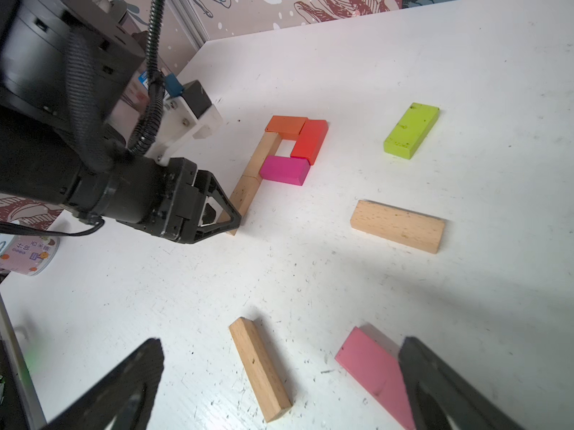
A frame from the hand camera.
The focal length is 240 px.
| nearer of point (x=371, y=41) and the pale pink flat brick located at (x=368, y=365) | the pale pink flat brick located at (x=368, y=365) |
| dist the pale pink flat brick located at (x=368, y=365) to the loose tan block located at (x=259, y=368) | 8.4cm |
| depth to the loose tan block located at (x=259, y=368) | 19.5cm |
| estimated depth of point (x=95, y=250) | 39.3cm |
| deeper of point (x=502, y=283) and point (x=426, y=87) | point (x=426, y=87) |
